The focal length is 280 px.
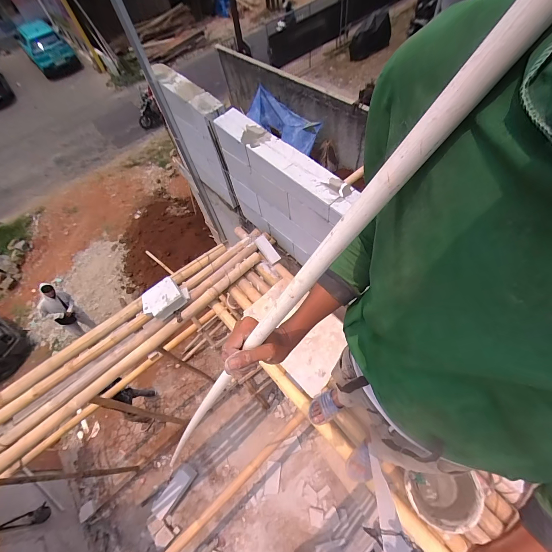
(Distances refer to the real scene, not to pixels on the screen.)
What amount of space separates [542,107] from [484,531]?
1559 mm

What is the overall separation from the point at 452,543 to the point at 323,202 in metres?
1.42

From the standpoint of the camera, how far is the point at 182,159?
8.338 ft

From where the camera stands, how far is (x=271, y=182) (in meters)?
1.49

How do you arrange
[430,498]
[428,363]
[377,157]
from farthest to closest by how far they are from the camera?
[430,498] > [428,363] > [377,157]

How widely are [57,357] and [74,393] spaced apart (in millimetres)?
277

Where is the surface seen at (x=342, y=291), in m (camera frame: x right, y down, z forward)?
(0.112, 0.027, 0.477)

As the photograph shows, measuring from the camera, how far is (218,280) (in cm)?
173.4

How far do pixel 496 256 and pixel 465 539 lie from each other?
4.740 feet

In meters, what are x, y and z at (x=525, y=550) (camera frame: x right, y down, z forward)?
(0.323, 0.355, 0.366)

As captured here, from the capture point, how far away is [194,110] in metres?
1.75

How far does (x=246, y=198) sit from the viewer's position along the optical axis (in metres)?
1.90

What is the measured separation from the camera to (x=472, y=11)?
18.0cm

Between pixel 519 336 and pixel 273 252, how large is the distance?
166.2 centimetres

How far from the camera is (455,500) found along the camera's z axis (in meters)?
1.10

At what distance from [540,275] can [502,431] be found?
0.648 ft

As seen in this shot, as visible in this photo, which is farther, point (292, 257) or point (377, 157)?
point (292, 257)

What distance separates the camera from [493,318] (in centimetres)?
21.5

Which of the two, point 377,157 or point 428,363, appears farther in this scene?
point 428,363

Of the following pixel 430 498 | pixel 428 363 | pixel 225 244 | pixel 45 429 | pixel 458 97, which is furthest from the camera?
pixel 225 244

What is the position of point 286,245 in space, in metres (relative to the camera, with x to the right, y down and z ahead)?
(0.072, -0.205, 1.884)

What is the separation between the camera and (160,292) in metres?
1.63

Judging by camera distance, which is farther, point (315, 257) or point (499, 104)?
point (315, 257)
